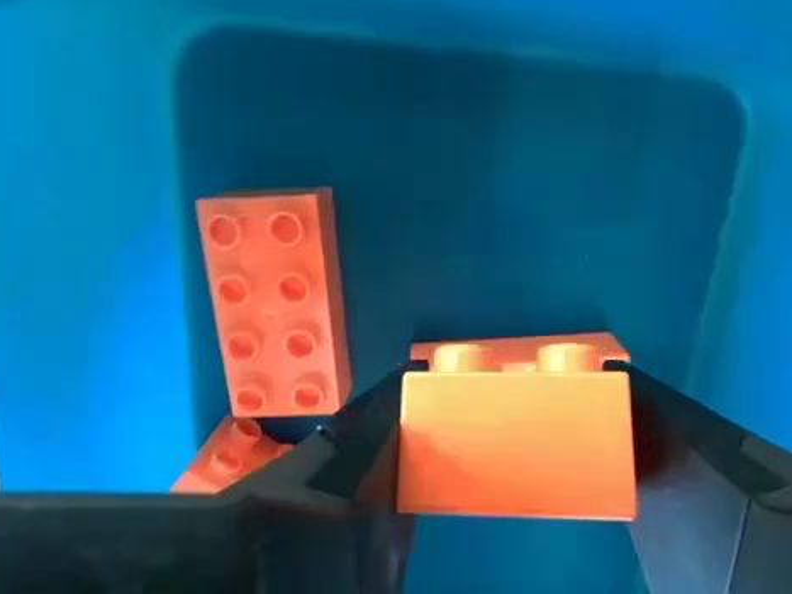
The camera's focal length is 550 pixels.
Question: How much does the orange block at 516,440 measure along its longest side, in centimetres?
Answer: 3.3 centimetres

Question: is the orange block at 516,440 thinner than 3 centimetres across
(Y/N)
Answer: Y

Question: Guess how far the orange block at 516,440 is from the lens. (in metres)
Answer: 0.078 metres

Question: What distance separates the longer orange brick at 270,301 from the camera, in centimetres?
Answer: 14.4 centimetres

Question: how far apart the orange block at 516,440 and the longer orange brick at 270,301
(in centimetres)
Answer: 9.1 centimetres

